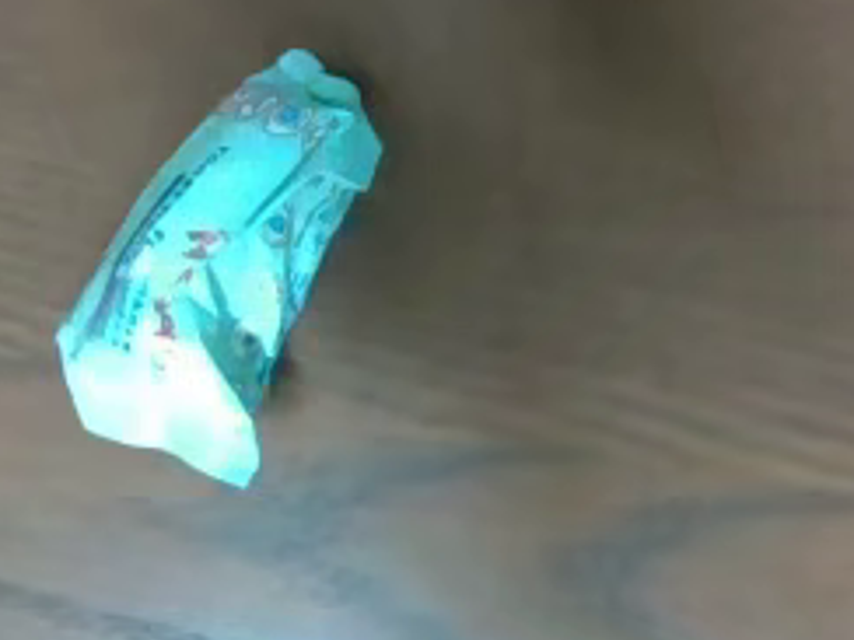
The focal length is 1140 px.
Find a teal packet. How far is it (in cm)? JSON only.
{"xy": [173, 337], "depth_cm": 27.8}
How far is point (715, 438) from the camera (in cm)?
34.1
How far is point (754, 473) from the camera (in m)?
0.341
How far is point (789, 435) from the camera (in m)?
0.343
